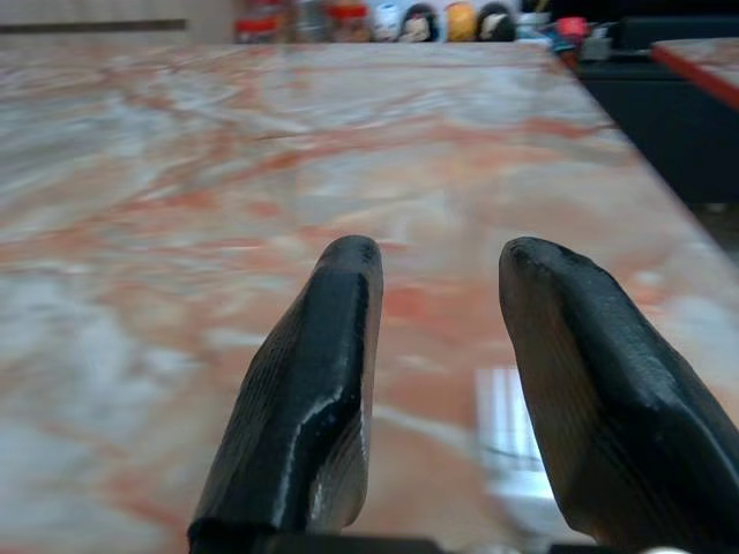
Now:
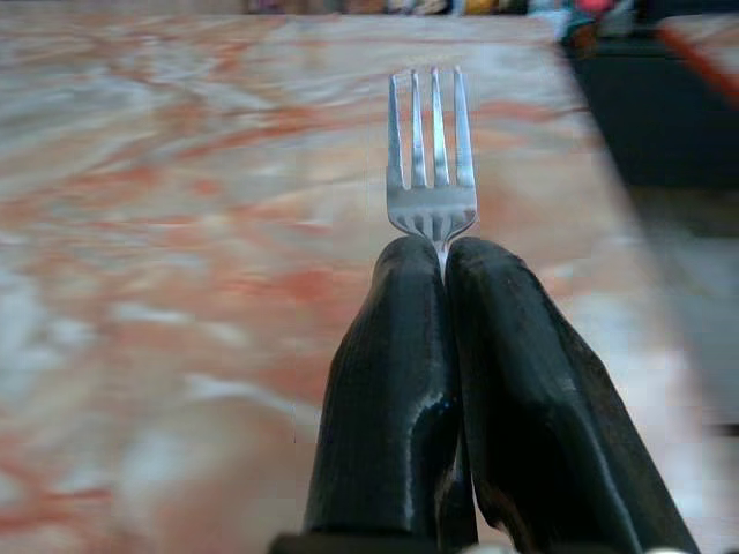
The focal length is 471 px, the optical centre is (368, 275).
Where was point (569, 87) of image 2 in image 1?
[592, 105]
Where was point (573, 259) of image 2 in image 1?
[660, 265]
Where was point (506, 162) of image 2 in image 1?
[559, 176]
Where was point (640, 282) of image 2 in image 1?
[734, 285]
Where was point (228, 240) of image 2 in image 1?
[306, 261]
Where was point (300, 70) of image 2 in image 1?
[324, 95]
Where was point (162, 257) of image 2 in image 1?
[242, 281]
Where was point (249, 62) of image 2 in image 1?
[270, 89]
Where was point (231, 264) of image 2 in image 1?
hidden
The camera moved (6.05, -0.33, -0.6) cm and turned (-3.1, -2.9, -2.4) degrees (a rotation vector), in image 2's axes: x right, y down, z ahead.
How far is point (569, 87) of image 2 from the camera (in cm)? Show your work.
In image 1: (592, 105)
Lens distortion: small
Without the rotation = (592, 105) rotated by (3.1, 2.9, 2.4) degrees = (635, 81)
Parallax in x = 635 - 569 = 66 px
Pixels from centre = 635 - 368 = 267 px
Depth = (focal length * move right - pixels from centre * move ahead) / parallax = (471 * 6.05 - 267 * (-0.6)) / 66 = (2849.55 - (-160.2)) / 66 = 3009.75 / 66 = 45.6 cm
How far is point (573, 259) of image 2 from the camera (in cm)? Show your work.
In image 1: (660, 265)
Lens distortion: small
Without the rotation = (660, 265) rotated by (3.1, 2.9, 2.4) degrees = (695, 252)
Parallax in x = 695 - 573 = 122 px
Pixels from centre = 695 - 368 = 327 px
Depth = (focal length * move right - pixels from centre * move ahead) / parallax = (471 * 6.05 - 327 * (-0.6)) / 122 = (2849.55 - (-196.2)) / 122 = 3045.75 / 122 = 25.0 cm
